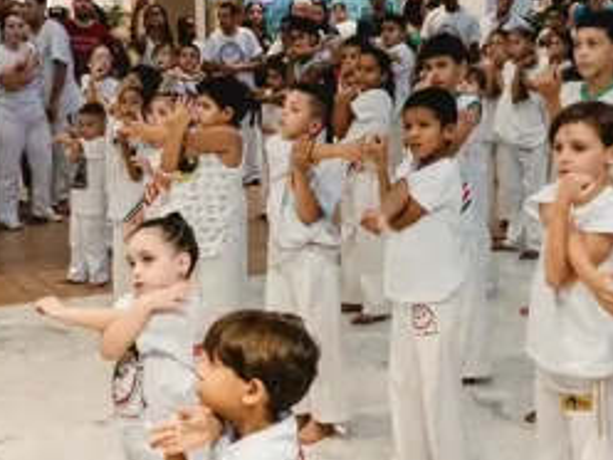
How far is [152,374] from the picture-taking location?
2.98 metres

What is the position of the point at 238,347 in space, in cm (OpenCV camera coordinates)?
(-11, 20, 219)

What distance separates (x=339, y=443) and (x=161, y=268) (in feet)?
6.67

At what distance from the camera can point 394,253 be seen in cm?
405

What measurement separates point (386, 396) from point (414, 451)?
1.10 m

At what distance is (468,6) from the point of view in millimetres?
11118

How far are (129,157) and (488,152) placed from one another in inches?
119

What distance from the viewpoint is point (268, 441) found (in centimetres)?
219

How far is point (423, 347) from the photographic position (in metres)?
4.00

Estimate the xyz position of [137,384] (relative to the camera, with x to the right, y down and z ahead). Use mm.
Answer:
(-393, 358, 3001)

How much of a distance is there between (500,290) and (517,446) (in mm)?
2426

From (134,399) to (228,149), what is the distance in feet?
5.91

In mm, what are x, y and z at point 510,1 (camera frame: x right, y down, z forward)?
(1568, -1758, 10174)

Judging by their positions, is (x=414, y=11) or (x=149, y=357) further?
(x=414, y=11)

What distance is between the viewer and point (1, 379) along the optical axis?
558 centimetres

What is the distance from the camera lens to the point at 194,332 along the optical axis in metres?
3.02

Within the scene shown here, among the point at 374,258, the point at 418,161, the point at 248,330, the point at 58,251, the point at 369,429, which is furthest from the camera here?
the point at 58,251

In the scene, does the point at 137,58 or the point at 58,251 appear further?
the point at 137,58

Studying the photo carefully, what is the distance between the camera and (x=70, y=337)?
6.25m

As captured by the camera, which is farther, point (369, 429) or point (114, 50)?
point (114, 50)

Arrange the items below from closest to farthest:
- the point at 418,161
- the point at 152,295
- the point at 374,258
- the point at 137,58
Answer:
the point at 152,295 < the point at 418,161 < the point at 374,258 < the point at 137,58

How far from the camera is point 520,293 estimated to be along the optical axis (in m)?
6.92

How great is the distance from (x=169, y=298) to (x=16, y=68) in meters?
6.45
